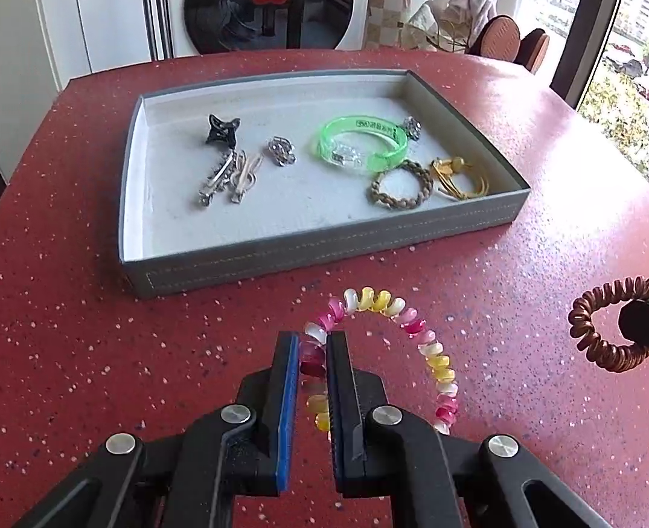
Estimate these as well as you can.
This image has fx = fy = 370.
(1) Could you figure out which of the grey tray at (322, 251) and the black clip at (222, 130) is farther away?
A: the black clip
B: the grey tray
Solution: A
(2) What is the distance between the camera and the round red speckled table at (68, 347)?
A: 185 mm
B: 737 mm
C: 369 mm
Solution: A
(3) Would the spot at (198, 81) be more than 630 mm from the camera in this shot?
A: No
B: Yes
Solution: A
